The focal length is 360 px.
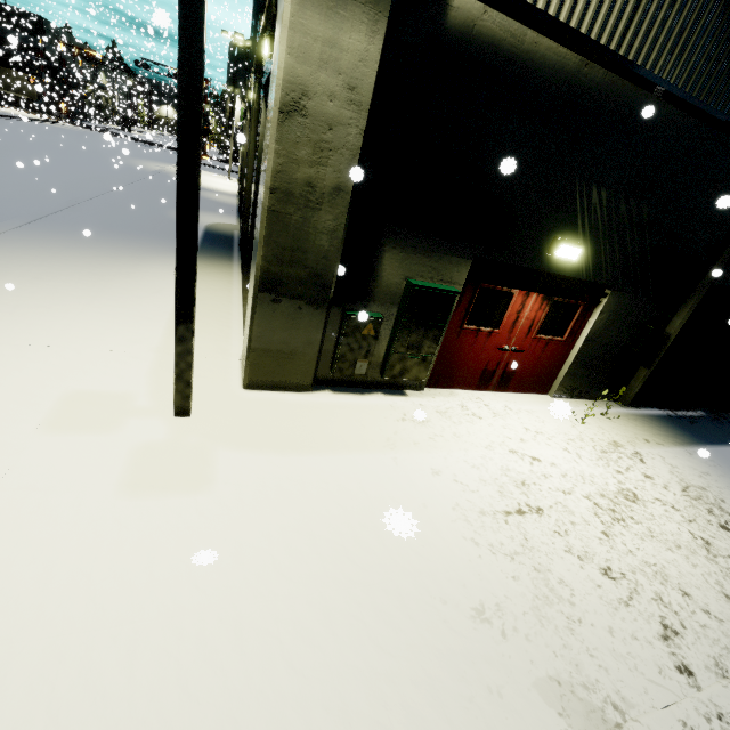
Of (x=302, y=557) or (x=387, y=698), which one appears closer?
(x=387, y=698)

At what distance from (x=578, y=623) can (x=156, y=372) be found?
18.0 feet

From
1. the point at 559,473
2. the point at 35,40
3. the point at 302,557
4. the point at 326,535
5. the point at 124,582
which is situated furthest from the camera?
the point at 35,40

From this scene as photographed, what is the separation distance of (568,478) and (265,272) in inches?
194

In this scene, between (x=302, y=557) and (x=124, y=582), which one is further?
(x=302, y=557)

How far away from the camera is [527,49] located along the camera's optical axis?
4172mm

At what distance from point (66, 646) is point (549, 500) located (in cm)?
478

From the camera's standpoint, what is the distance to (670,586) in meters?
3.85

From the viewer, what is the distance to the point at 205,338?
20.1 feet

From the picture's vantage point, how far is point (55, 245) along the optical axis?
8.16 metres

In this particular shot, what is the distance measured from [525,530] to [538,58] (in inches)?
213

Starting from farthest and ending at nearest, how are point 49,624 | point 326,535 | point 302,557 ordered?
point 326,535, point 302,557, point 49,624

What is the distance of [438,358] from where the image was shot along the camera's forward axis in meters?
6.22

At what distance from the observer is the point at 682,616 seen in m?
3.57

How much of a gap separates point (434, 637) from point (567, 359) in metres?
5.96

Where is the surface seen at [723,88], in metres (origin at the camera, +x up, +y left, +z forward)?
(3.88, -5.03, 5.12)

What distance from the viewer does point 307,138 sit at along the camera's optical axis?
381 cm

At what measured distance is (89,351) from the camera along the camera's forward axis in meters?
4.99

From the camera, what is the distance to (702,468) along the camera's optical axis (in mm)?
6375

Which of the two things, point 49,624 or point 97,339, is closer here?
point 49,624

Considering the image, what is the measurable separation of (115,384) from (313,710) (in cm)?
403

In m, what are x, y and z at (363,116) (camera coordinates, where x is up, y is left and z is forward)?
(2.62, 0.02, 3.86)

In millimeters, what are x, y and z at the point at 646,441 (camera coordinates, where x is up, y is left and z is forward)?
(-1422, -5194, 6742)
